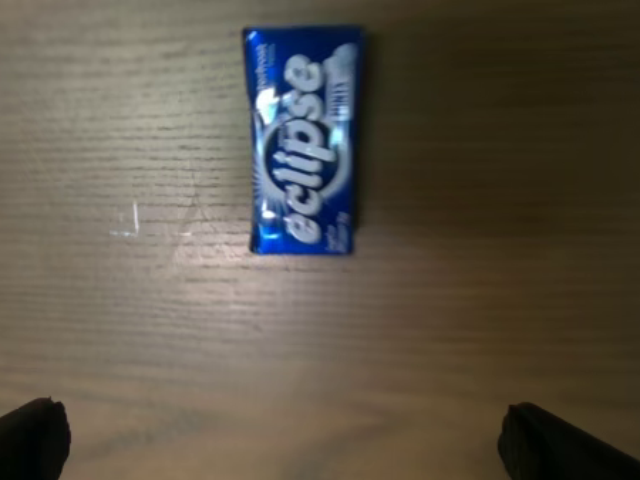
How far in the gripper's pointing direction does the dark blue mint tin at (302, 58) lie beyond the fingertips, in m? Leave out the unit. -> 0.085
The dark blue mint tin at (302, 58) sideways from the fingers: how far, in m? Leave out the unit. Count right as positive. -> +0.002
Do the fingers need to come up or go down in the wrist cam's view to aim at the dark blue mint tin at (302, 58)? -> up
